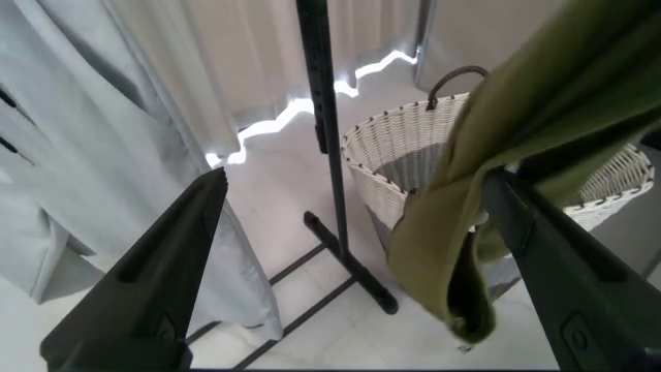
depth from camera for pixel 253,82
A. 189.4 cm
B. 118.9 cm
B
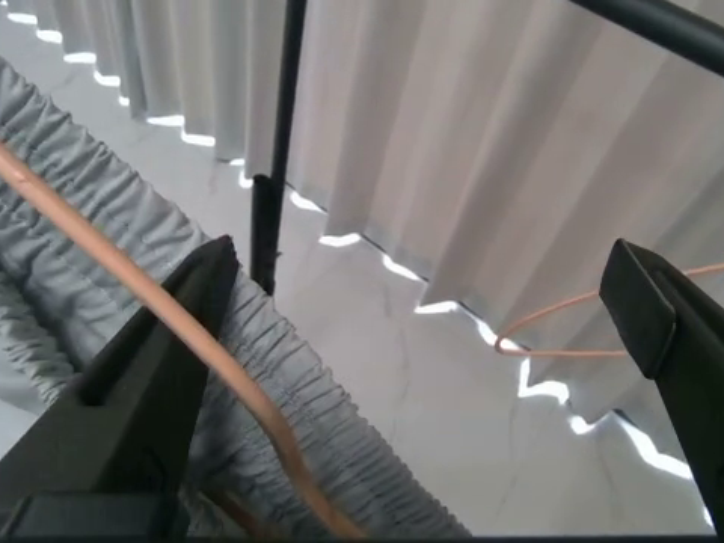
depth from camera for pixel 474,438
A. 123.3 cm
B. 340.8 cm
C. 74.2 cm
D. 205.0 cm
A
